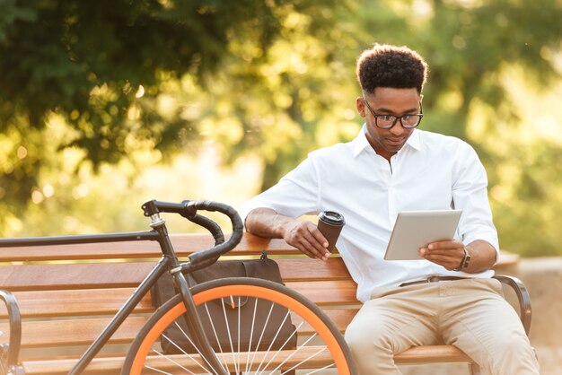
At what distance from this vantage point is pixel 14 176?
13.3m

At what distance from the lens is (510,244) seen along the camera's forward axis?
24.1 meters

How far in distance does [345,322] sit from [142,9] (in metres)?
4.01

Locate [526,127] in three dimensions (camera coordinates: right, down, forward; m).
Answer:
(3.12, -0.76, 21.26)

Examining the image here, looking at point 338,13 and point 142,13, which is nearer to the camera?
point 142,13

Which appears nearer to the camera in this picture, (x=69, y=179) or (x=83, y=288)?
(x=83, y=288)

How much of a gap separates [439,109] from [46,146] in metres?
6.23

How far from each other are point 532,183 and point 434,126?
5.11m

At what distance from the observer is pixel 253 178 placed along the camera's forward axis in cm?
2767

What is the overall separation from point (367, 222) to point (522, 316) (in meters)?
0.74

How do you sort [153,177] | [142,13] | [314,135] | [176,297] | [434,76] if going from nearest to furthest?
[176,297] → [142,13] → [314,135] → [434,76] → [153,177]

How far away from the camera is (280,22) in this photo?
12334 millimetres

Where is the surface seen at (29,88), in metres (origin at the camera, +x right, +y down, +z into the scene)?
(-1.58, -0.62, 10.53)

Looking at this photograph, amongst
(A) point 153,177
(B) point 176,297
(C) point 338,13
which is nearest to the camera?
(B) point 176,297

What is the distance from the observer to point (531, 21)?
18681 millimetres

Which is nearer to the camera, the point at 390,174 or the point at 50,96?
the point at 390,174

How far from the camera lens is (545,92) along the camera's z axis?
19555 mm

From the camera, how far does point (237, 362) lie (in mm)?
6080

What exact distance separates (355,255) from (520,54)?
12.0 metres

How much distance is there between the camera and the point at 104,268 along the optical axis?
280 inches

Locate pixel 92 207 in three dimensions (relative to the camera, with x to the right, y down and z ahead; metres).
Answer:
(-2.07, 0.22, 18.45)

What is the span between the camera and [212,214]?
2024cm

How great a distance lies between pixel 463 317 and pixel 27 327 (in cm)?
175
